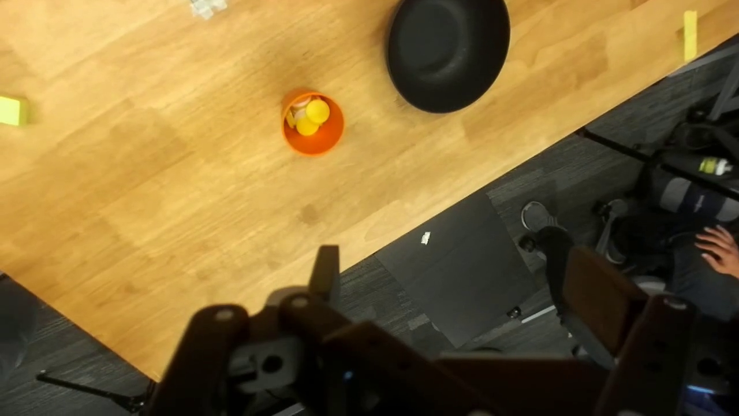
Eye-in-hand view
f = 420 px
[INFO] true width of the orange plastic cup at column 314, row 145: 80 millimetres
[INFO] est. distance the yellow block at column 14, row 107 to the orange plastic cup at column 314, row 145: 324 millimetres
